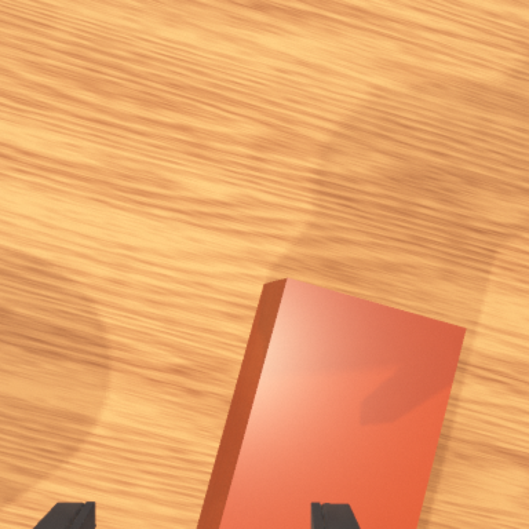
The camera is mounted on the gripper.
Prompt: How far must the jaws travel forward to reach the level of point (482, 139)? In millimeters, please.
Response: 132

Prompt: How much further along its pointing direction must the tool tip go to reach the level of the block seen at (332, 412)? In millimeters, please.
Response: 34

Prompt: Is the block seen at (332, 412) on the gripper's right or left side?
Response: right

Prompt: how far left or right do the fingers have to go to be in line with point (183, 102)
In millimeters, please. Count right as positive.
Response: -20

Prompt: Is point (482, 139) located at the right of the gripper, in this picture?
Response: Yes

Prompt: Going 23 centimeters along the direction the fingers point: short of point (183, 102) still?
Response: No

